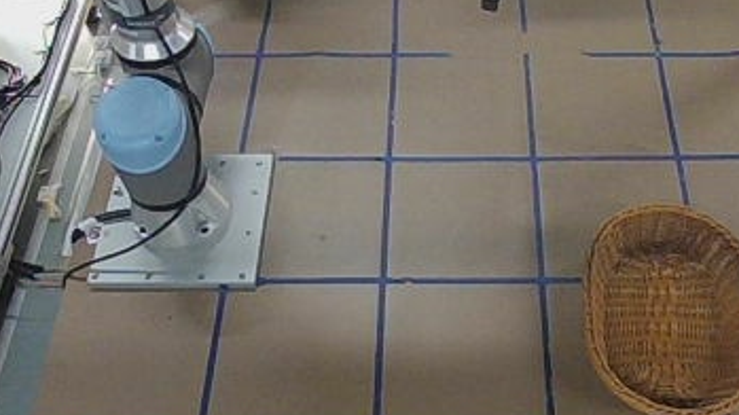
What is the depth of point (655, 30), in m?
1.456
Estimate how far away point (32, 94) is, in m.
2.292
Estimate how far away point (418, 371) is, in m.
1.110
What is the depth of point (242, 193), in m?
1.251
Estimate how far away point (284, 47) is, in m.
1.436
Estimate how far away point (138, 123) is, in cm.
102.5
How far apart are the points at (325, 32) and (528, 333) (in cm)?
72.8
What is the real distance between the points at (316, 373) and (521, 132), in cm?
55.0
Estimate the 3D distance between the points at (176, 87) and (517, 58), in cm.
61.6
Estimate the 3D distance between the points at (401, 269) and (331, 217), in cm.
15.6
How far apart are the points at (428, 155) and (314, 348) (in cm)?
39.2
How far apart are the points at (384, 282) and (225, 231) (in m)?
0.260
